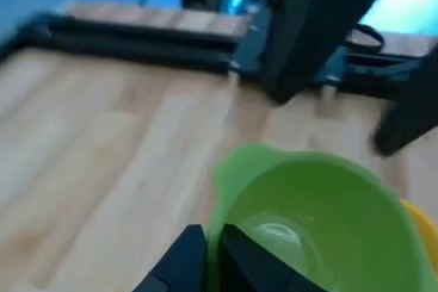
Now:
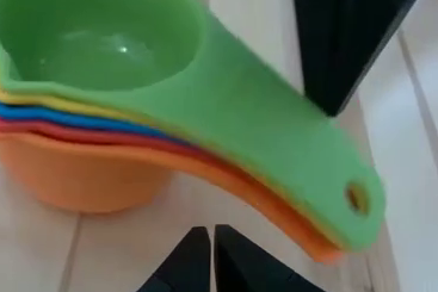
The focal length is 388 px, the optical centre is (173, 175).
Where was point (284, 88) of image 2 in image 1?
moved
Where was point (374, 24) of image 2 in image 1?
moved
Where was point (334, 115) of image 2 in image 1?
moved
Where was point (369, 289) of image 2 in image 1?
out of view
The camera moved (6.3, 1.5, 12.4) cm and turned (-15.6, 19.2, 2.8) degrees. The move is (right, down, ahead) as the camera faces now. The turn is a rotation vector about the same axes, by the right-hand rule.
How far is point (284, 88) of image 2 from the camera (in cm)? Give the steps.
Same point in image 1: it moved, so can't triangulate
Estimated depth ~ 11.6 cm
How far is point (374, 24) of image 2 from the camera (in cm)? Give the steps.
Same point in image 1: it moved, so can't triangulate
Estimated depth ~ 9.8 cm
